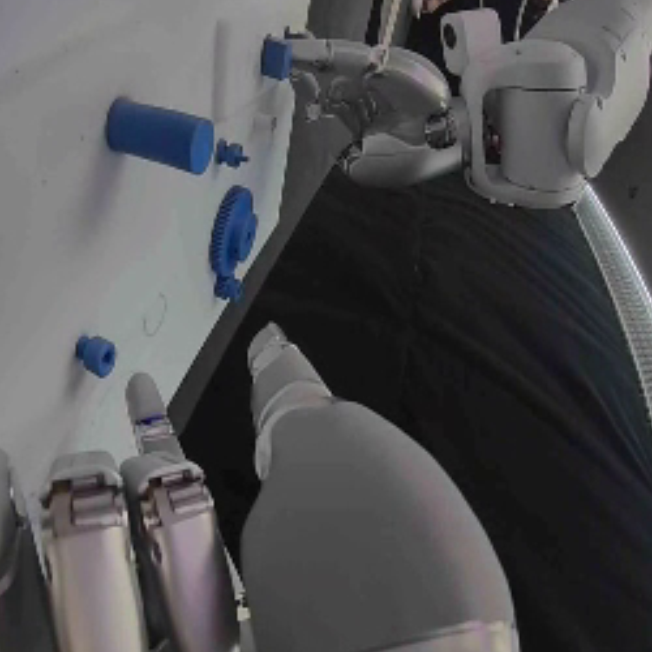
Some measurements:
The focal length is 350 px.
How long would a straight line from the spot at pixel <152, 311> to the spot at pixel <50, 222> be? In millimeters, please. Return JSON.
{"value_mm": 106}
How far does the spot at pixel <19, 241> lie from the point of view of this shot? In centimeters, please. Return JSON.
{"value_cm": 7.9}
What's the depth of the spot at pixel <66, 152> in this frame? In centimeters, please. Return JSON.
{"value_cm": 9.0}
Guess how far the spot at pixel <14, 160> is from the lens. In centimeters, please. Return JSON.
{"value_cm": 7.1}
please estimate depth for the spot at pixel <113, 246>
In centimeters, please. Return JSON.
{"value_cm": 13.1}
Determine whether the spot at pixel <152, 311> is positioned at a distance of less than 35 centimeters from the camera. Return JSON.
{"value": true}
